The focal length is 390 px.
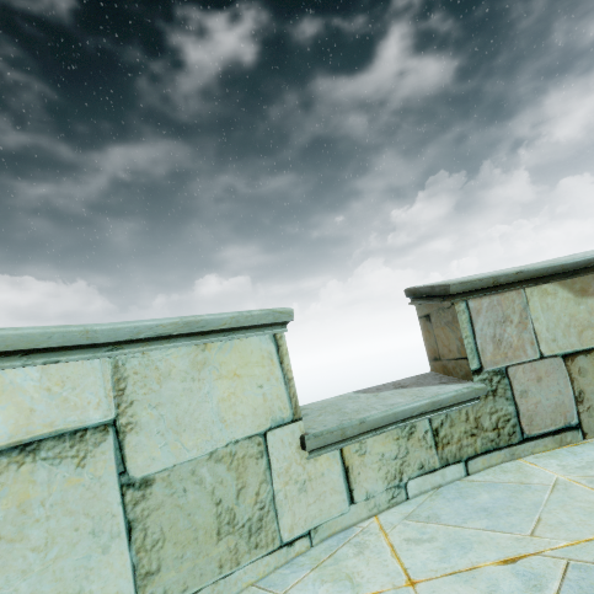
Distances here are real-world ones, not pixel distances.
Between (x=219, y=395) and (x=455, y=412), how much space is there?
1813 mm

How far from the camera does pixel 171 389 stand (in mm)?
1968

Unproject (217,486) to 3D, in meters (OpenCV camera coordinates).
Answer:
(-0.41, 0.99, 1.97)

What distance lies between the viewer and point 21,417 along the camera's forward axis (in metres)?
1.51

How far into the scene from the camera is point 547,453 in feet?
9.51

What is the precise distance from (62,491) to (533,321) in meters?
3.31

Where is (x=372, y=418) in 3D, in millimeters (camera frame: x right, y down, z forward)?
(499, 820, 2543)

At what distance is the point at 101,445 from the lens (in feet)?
5.56

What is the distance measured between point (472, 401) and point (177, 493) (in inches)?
87.3

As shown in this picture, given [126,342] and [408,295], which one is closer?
[126,342]

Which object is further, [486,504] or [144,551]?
[486,504]

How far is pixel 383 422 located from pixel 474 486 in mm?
777

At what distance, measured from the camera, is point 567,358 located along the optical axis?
10.2 feet

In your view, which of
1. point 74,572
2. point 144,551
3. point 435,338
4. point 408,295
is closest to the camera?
point 74,572

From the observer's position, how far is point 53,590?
1414 millimetres

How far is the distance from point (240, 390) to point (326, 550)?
104cm

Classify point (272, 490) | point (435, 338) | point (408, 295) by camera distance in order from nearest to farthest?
point (272, 490)
point (435, 338)
point (408, 295)

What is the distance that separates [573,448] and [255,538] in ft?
8.20

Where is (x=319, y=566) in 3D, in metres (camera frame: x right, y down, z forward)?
(0.12, 1.44, 1.99)

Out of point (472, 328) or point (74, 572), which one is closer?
point (74, 572)

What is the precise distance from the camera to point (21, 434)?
1.49 m

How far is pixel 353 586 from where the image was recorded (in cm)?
175

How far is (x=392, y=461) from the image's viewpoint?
2.61 m
